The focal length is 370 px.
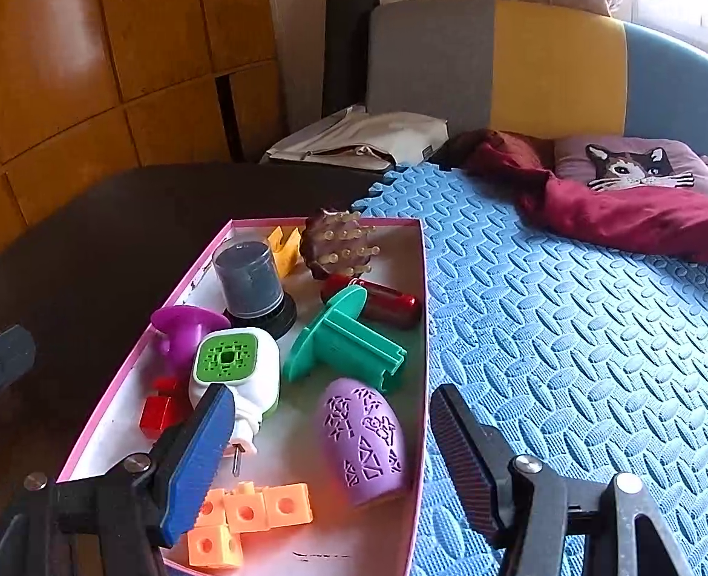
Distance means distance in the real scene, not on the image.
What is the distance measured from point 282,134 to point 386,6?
731 millimetres

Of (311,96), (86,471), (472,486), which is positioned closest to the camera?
(472,486)

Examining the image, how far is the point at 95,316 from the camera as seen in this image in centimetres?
32.1

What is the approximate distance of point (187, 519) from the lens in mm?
66

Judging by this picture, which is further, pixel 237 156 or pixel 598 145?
pixel 237 156

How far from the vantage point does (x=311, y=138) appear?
80.1cm

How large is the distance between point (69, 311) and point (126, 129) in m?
0.741

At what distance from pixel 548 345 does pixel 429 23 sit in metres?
1.002

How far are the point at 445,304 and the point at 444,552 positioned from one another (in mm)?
184

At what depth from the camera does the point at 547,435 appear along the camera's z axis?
18.9 cm

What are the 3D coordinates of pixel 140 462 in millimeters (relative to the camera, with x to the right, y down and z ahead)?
(-49, 41, 69)

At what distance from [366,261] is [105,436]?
0.231m

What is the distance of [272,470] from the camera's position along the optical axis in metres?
0.183

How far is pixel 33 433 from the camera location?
0.202 metres

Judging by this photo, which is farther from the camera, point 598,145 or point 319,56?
point 319,56

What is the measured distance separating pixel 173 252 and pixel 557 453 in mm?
429

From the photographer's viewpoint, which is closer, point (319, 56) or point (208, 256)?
point (208, 256)

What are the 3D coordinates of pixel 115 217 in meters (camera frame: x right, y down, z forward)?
(-0.406, -0.121, 0.532)

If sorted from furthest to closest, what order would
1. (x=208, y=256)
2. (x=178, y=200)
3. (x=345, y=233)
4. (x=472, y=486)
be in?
(x=178, y=200)
(x=208, y=256)
(x=345, y=233)
(x=472, y=486)

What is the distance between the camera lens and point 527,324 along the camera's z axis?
0.261 metres

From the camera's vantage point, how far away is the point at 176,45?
2.844 ft

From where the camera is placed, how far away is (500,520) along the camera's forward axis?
64mm

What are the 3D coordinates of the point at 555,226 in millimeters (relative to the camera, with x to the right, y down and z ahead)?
(218, -66, 354)
